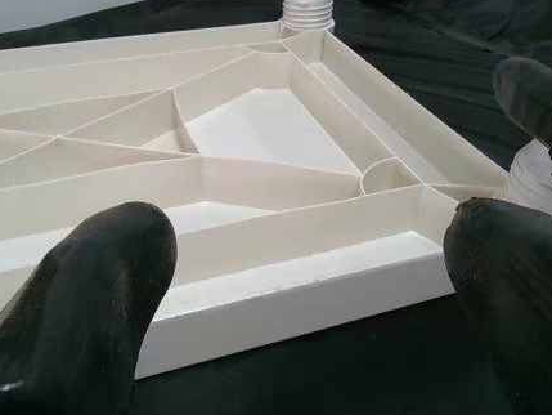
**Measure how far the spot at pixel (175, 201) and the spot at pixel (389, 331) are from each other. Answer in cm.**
13.1

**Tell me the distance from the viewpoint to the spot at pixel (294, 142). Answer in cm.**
35.2

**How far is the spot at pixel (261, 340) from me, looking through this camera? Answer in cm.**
22.4

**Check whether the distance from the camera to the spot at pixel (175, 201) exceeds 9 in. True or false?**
true

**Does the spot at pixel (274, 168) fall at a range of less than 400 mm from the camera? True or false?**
true

